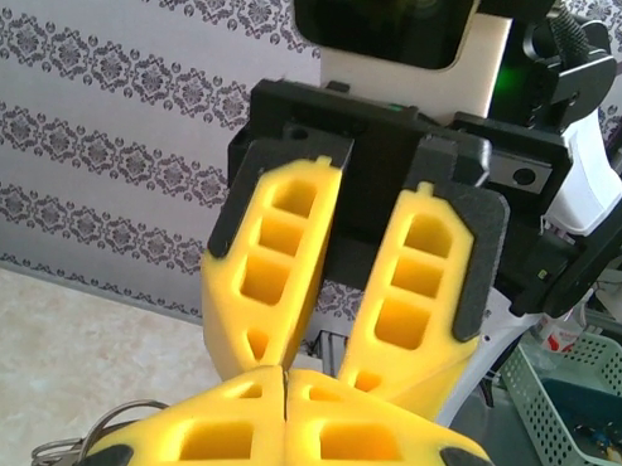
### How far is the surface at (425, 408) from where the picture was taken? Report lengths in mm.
115 mm.

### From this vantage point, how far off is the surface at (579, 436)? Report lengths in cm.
84.8 cm.

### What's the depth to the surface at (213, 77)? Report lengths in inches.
26.8 in.

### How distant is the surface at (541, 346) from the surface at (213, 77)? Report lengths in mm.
708 mm.

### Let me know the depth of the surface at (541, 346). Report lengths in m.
0.887 m.

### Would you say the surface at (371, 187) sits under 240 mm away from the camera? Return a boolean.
True

